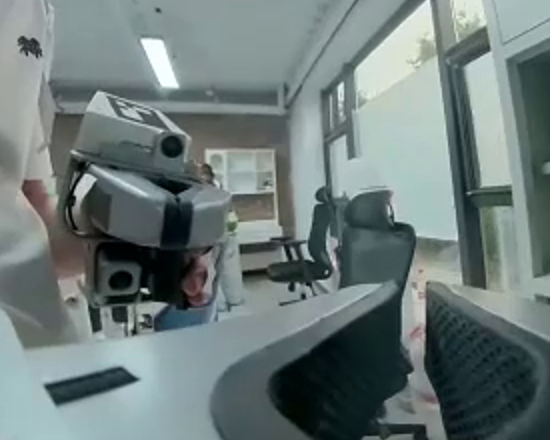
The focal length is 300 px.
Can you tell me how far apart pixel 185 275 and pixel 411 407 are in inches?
62.52

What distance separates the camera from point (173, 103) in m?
4.457

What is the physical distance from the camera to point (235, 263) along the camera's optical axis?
13.773ft

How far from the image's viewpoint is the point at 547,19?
0.269 m

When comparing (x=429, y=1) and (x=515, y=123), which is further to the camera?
(x=429, y=1)

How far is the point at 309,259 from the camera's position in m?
3.318

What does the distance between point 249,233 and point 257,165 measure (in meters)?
1.016

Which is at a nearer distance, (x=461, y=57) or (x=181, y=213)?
(x=181, y=213)

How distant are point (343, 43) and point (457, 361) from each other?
317.2cm

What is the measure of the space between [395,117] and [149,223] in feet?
8.059

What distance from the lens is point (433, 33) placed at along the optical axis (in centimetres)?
158.4

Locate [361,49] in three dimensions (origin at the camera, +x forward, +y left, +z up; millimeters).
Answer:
(2735, -777, 1757)

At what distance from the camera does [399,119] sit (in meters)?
2.182

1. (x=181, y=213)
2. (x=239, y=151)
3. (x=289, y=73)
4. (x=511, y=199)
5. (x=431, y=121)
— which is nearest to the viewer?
(x=181, y=213)

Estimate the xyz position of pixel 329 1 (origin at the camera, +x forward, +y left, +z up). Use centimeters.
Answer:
(227.5, -33.0, 193.1)

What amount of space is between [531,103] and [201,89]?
4.813m

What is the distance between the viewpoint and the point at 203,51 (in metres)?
3.383

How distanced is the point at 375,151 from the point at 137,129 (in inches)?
106.75

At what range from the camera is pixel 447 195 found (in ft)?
5.563

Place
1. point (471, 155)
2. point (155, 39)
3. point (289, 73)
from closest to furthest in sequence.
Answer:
point (471, 155) < point (155, 39) < point (289, 73)

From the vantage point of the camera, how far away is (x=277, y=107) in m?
4.595

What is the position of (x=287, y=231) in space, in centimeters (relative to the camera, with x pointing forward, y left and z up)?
(493.6, -18.0, -17.1)
